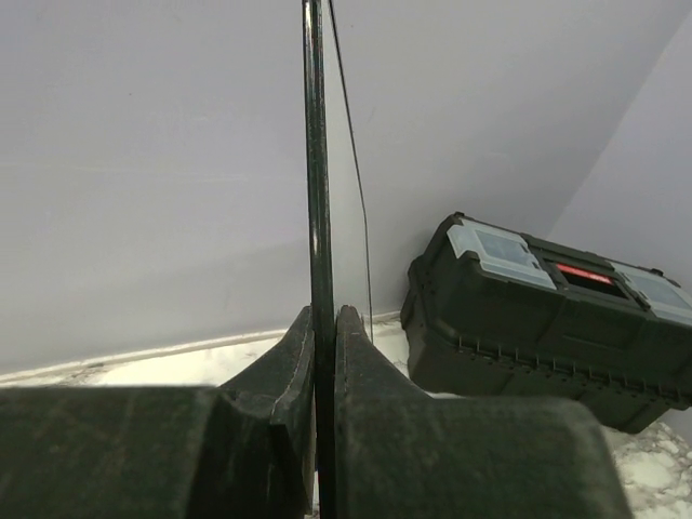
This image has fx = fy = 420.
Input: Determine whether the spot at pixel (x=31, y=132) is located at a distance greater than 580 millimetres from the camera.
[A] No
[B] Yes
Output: [A] No
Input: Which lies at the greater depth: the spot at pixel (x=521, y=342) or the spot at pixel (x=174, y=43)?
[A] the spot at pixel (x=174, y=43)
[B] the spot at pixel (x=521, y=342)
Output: [B] the spot at pixel (x=521, y=342)
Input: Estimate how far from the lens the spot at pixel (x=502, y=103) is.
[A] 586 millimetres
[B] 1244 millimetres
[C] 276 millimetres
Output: [A] 586 millimetres
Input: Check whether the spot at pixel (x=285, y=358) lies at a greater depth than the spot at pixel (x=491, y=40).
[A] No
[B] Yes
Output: [A] No
